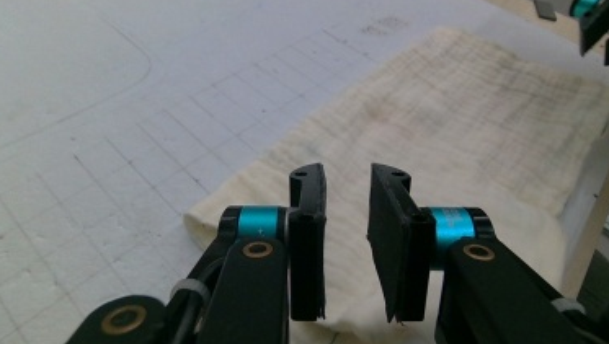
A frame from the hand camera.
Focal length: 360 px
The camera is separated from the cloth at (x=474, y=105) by 27.2cm.
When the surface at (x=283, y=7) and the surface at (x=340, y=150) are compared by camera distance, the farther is the surface at (x=283, y=7).
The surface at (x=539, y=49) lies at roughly 33.7cm from the camera.
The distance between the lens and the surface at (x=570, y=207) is 22.0cm.
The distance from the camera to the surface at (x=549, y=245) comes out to 20.1cm.
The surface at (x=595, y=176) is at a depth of 23.8cm.
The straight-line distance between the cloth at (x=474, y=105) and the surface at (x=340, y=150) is 12.4cm.
